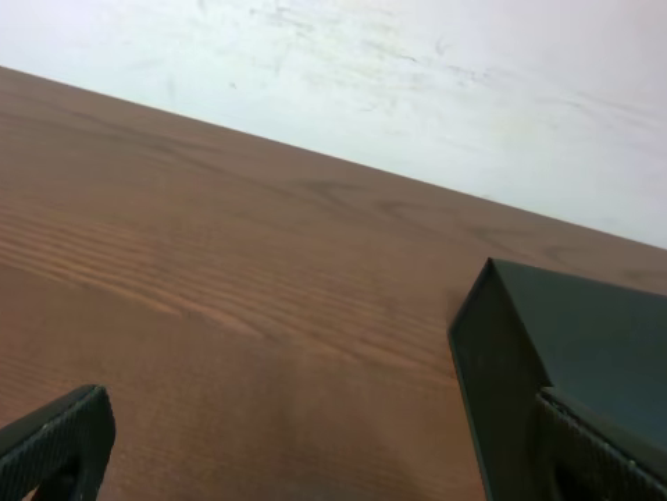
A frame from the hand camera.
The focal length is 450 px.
Of the surface at (332,287) and the surface at (238,130), the lower depth value goes to the surface at (332,287).
The surface at (214,82) lies at roughly 61 centimeters from the camera.
From where the picture was taken, the surface at (53,269) is about 33 centimeters away.
The surface at (443,368) has a depth from the camera of 35 centimeters.
The z-distance from the camera to the surface at (227,36) is 58 centimeters.
